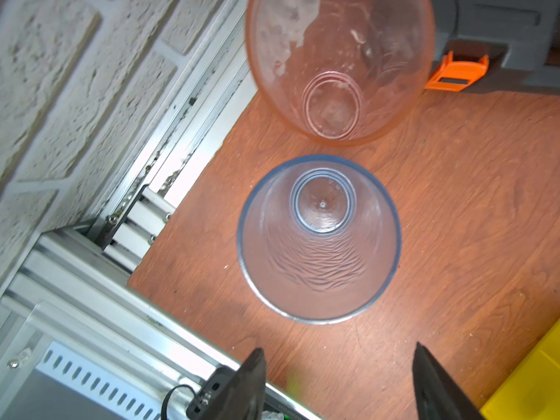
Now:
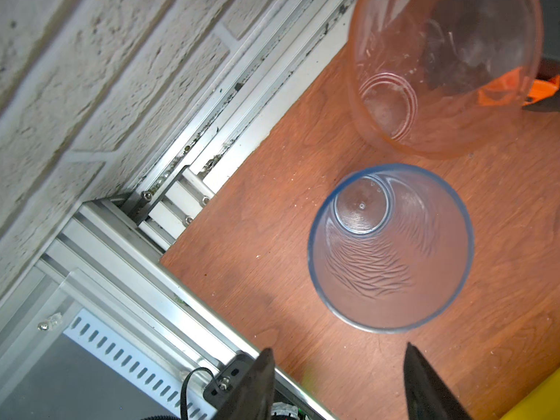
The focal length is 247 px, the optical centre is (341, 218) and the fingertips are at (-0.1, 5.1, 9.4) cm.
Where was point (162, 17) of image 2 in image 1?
[90, 39]
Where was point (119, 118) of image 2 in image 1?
[64, 144]
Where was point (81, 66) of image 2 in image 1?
[6, 96]
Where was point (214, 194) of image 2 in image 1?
[175, 210]
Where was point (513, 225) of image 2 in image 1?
[474, 206]
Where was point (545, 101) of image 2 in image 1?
[480, 81]
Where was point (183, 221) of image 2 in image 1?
[149, 240]
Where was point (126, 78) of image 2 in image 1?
[62, 103]
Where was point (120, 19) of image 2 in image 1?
[42, 46]
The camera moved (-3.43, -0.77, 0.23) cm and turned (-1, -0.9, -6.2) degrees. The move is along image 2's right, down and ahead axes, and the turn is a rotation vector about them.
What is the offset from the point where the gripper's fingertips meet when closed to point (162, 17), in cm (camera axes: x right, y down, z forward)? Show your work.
Same point in image 1: (90, 39)
Lens distortion: small
Without the rotation = (90, 39) rotated by (1, 0.9, 6.2) degrees = (115, 9)
Parallax in x = 115 - 162 = -47 px
Pixels from centre = 115 - 341 = -226 px
Depth = (focal length × move right - pixels from centre × move ahead) / parallax = (247 × (-3.43) - (-226) × 0.23) / (-47) = (-847.21 - (-51.98)) / (-47) = -795.23 / (-47) = 16.9 cm
Right of the camera ≈ -12.2 cm
Down from the camera ≈ -12.9 cm
From the fingertips = (right, down, depth) - fingertips = (-12.2, -12.9, 16.9) - (-0.1, 5.1, 9.4) = (-12.1, -18.0, 7.5) cm
Between the fingers? no
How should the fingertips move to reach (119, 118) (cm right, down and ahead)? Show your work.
Same point in image 1: (64, 144)
Lens distortion: small
Without the rotation = (64, 144) rotated by (1, 0.9, 6.2) degrees = (81, 112)
Parallax in x = 81 - 119 = -38 px
Pixels from centre = 81 - 341 = -260 px
Depth = (focal length × move right - pixels from centre × move ahead) / parallax = (247 × (-3.43) - (-260) × 0.23) / (-38) = (-847.21 - (-59.8)) / (-38) = -787.41 / (-38) = 20.7 cm
Right of the camera ≈ -18.5 cm
Down from the camera ≈ -7.9 cm
From the fingertips = (right, down, depth) - fingertips = (-18.5, -7.9, 20.7) - (-0.1, 5.1, 9.4) = (-18.4, -13.0, 11.3) cm
Between the fingers? no
